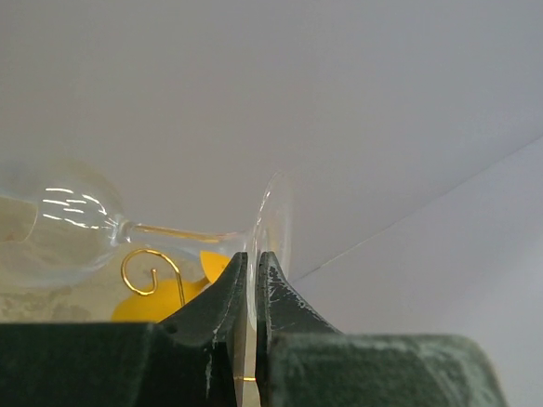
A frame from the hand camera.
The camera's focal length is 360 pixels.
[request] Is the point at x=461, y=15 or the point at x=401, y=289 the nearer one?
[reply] The point at x=461, y=15.
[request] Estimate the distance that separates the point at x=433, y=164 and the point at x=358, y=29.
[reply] Approx. 37.8 cm.
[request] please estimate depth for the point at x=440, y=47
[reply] Approx. 57.0 cm.
